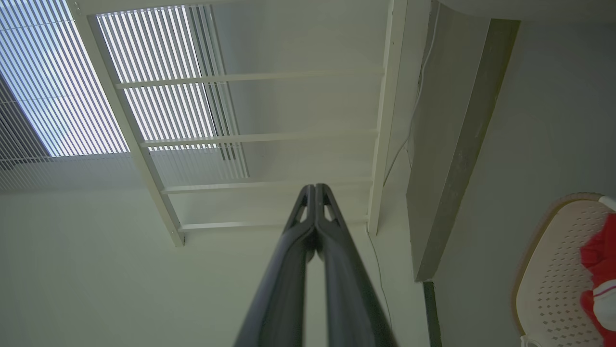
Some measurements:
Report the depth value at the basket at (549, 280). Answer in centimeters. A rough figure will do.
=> Roughly 37 centimeters
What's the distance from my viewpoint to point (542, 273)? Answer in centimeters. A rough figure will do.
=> Roughly 36 centimeters
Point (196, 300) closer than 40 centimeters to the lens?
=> No
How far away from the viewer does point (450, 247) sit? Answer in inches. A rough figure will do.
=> Roughly 32 inches
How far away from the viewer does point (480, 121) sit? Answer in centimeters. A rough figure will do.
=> Roughly 60 centimeters
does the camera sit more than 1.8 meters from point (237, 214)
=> No
